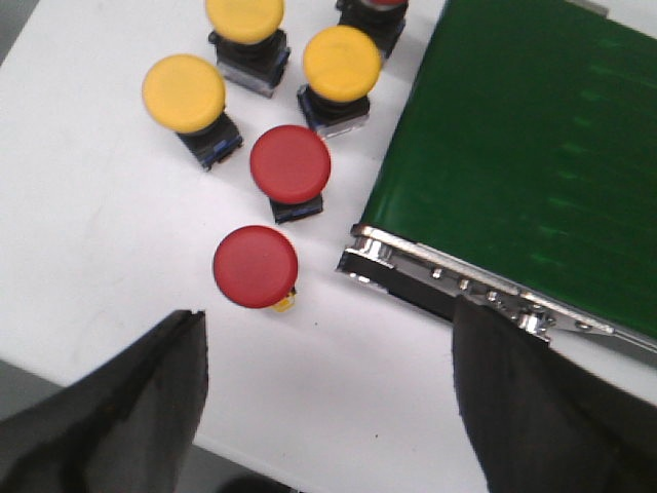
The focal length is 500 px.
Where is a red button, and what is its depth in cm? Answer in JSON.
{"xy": [291, 158], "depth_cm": 23.4}
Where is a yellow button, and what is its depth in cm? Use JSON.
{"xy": [183, 89], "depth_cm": 23.5}
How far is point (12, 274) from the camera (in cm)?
29.0
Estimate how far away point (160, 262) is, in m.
0.297
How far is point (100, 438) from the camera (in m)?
0.067
